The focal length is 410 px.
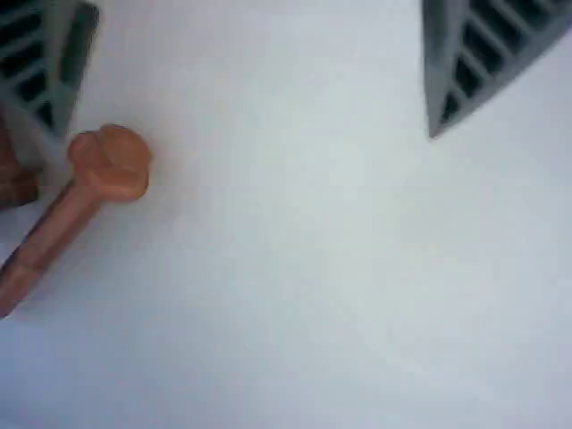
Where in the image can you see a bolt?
(79, 201)

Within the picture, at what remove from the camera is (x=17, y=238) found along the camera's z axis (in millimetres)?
160
